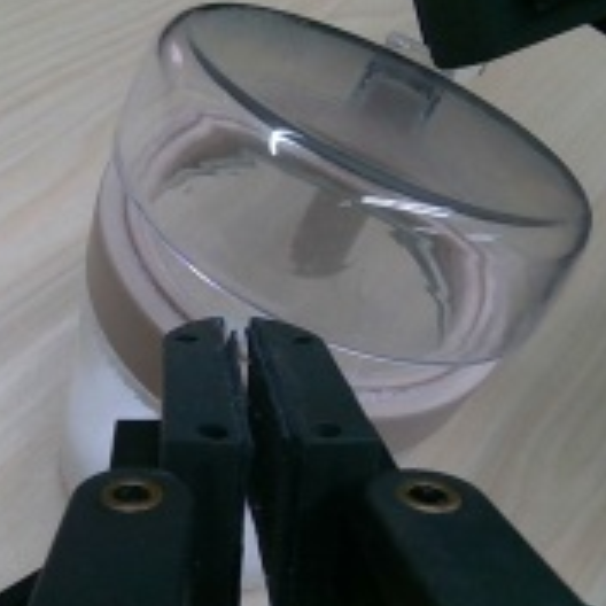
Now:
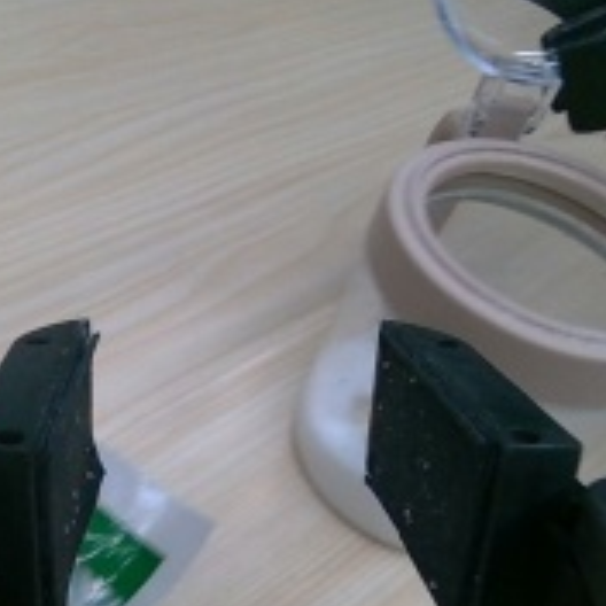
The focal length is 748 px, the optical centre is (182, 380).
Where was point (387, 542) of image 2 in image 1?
hidden
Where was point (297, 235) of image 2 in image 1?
[46, 162]
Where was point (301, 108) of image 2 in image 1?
[48, 0]
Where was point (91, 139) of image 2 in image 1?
out of view
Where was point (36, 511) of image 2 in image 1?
on the gripper
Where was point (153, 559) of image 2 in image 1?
out of view
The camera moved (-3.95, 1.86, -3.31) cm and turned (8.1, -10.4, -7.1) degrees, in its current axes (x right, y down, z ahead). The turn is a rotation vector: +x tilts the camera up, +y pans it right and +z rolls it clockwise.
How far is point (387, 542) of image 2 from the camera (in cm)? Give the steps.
Same point in image 1: hidden, so can't triangulate
Depth by eye ≈ 21.9 cm
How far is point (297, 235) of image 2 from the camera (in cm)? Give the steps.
Same point in image 1: (46, 162)
Lens distortion: small
Without the rotation = (46, 162) rotated by (-8.1, 10.4, 7.1) degrees = (205, 269)
Shift in x = 205 − 297 = -92 px
Pixels from centre = 205 − 182 = 23 px
Depth = (focal length × move right − pixels from centre × move ahead) / shift = (748 × (-3.95) − 23 × (-3.31)) / (-92) = (-2954.6 − (-76.13)) / (-92) = -2878.47 / (-92) = 31.3 cm
